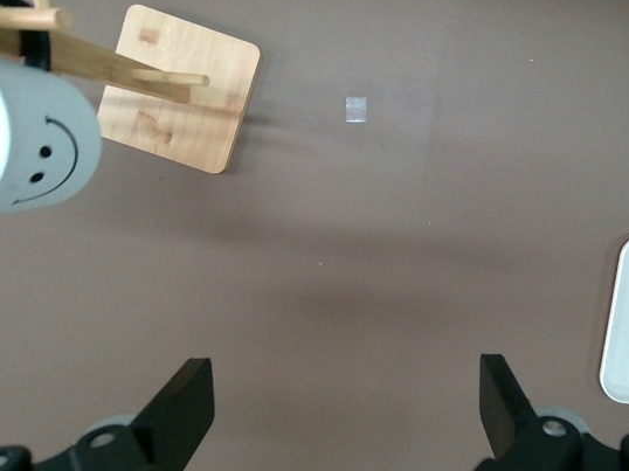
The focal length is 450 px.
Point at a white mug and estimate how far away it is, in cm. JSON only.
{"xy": [50, 134], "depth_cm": 24.4}
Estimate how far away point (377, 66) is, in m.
0.535
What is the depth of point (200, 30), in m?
0.522
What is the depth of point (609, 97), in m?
0.542
